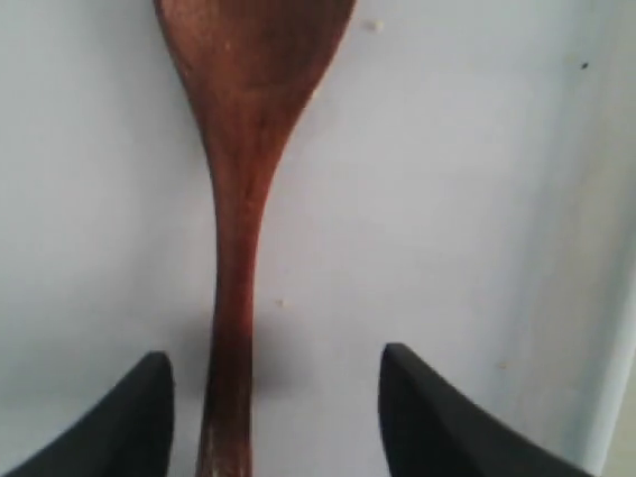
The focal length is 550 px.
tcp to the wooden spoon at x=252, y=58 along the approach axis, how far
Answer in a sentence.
Along the gripper's pointing direction, the wooden spoon at x=252, y=58 lies ahead of the fingertips by 0.5 in.

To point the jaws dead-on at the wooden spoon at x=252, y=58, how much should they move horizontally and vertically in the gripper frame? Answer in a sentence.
For the TCP to aim directly at the wooden spoon at x=252, y=58, the required in-plane correction is 0.1 in left and 2.7 in up.

